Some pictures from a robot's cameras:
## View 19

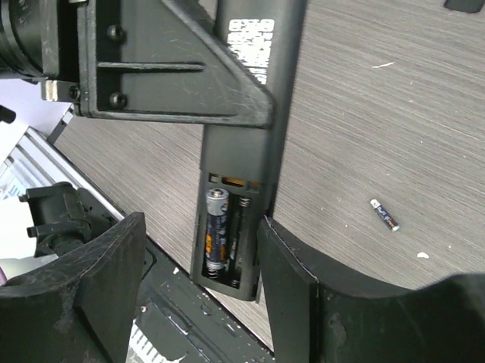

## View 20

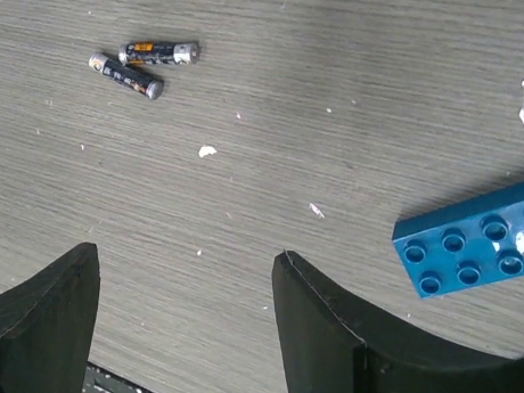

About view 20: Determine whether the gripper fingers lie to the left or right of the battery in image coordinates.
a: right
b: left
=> a
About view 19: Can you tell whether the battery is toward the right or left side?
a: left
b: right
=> b
